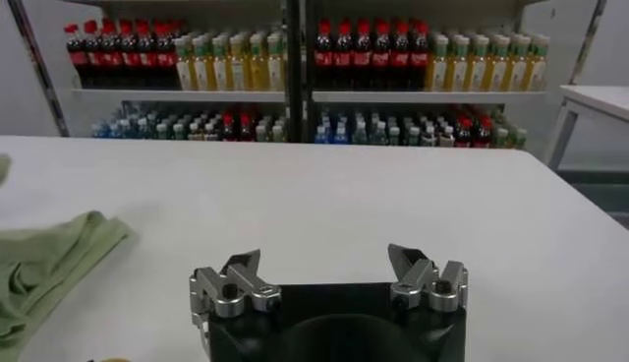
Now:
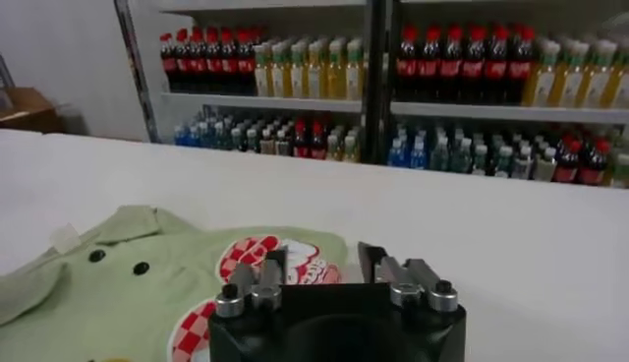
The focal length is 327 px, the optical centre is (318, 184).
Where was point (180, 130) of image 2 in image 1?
[98, 128]
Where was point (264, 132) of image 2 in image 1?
[192, 126]
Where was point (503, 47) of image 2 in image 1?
[405, 40]
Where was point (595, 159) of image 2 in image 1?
[482, 134]
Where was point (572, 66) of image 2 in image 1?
[459, 56]
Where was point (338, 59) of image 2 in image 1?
[260, 52]
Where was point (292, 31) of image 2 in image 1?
[212, 25]
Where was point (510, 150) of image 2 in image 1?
[418, 129]
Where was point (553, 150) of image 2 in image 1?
[451, 128]
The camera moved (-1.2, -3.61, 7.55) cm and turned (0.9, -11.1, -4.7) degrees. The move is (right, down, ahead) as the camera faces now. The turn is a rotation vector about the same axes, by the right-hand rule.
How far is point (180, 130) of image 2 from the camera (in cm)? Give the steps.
In image 1: (98, 128)
Lens distortion: small
Without the rotation = (98, 128) rotated by (-0.9, 11.1, 4.7) degrees = (185, 125)
Parallax in x = 185 - 180 = 5 px, too small to triangulate
Depth ~ 148.9 cm
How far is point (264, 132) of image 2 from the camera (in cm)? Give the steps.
In image 1: (192, 126)
Lens distortion: small
Without the rotation = (192, 126) rotated by (-0.9, 11.1, 4.7) degrees = (265, 127)
Parallax in y = 127 - 132 = -5 px, too small to triangulate
Depth ~ 140.2 cm
